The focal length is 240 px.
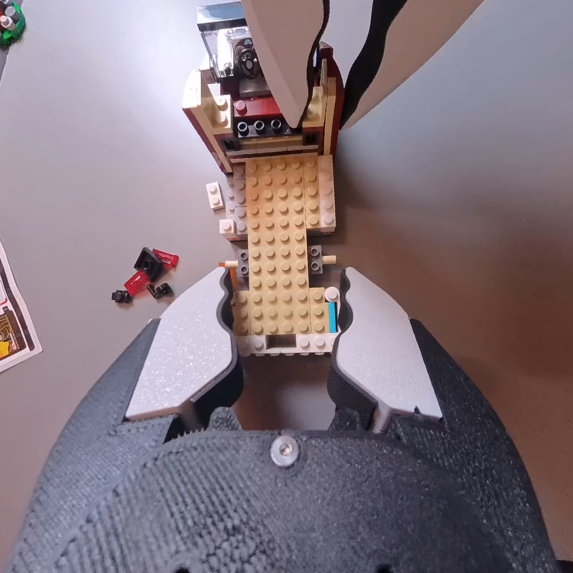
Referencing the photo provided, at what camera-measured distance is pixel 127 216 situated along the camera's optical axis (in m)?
0.160

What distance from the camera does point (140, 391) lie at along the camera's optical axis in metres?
0.065

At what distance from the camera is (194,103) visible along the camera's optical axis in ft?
0.326

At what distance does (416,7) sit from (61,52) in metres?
0.239

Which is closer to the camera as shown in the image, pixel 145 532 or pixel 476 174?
pixel 145 532

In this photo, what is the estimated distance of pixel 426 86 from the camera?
5.86 inches

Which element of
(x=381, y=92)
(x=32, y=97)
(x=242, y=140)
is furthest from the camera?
(x=32, y=97)

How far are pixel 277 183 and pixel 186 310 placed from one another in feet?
0.278

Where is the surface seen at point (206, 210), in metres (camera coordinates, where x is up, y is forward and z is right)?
(0.049, 0.156, -0.052)

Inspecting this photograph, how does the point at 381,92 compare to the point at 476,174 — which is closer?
the point at 381,92

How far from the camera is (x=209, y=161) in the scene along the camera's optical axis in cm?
15.8

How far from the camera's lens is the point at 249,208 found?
135 mm

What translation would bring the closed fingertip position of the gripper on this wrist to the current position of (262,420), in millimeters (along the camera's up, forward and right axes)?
(-90, 1, -14)

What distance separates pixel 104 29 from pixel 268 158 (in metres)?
0.164

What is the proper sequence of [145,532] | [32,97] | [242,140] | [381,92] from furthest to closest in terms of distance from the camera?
1. [32,97]
2. [242,140]
3. [381,92]
4. [145,532]

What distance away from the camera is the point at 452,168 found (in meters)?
0.145

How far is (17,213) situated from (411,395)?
254 mm

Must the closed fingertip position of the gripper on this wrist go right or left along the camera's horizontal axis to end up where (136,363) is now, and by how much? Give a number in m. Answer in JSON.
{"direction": "left", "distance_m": 0.045}

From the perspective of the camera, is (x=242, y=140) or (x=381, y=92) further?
(x=242, y=140)

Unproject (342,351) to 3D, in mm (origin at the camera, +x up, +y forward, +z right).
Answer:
(-21, 77, 18)

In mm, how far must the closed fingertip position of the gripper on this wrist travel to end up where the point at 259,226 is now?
30

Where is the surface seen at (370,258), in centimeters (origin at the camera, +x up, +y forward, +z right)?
(1.7, 14.6, 5.1)

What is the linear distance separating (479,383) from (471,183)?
117mm

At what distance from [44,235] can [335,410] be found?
0.221 m

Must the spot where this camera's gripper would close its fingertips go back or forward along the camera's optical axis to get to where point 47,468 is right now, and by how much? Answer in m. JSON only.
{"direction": "back", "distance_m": 0.094}

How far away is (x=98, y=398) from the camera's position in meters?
0.063

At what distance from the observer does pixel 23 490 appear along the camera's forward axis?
153mm
